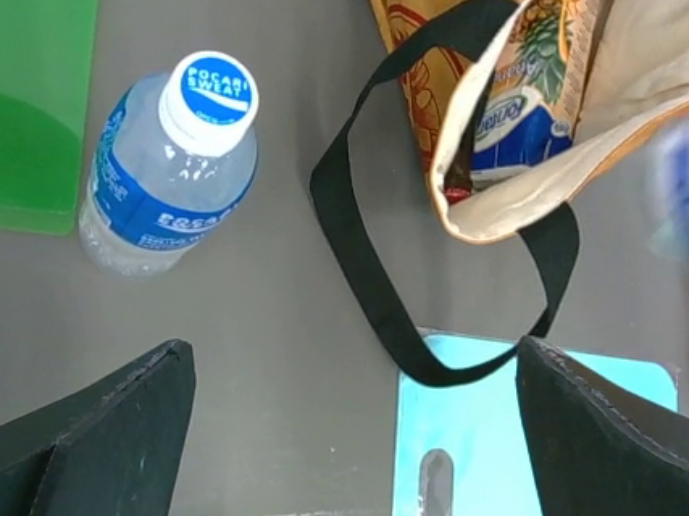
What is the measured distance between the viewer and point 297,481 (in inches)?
16.17

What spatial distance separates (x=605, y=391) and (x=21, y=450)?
90 mm

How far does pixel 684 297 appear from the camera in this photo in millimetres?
616

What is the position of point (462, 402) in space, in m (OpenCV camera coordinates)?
(0.090, 0.110, 0.478)

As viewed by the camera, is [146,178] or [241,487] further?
[241,487]

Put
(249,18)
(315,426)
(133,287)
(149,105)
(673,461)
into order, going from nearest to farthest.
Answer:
(673,461), (149,105), (133,287), (315,426), (249,18)

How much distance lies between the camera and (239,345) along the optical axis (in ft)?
1.345

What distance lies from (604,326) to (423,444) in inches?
8.51

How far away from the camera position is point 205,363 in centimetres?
39.8

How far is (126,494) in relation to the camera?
0.350 feet

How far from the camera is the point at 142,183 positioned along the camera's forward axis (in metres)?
0.238

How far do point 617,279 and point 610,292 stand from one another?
0.64 inches

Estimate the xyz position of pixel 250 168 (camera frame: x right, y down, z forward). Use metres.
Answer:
(-0.038, -0.036, 0.259)

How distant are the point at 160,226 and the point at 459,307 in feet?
0.948

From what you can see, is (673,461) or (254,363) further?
(254,363)

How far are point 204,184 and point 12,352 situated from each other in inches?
7.52

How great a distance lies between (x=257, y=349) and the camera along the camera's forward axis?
0.415 m

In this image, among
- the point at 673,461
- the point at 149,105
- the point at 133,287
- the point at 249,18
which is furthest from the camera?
the point at 249,18

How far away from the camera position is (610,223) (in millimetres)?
586

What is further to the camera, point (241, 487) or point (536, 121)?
point (536, 121)

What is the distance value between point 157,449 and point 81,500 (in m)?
0.033

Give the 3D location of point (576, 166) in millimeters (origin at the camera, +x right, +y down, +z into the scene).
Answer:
(131, -51, 355)

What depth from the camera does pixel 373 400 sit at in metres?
0.446
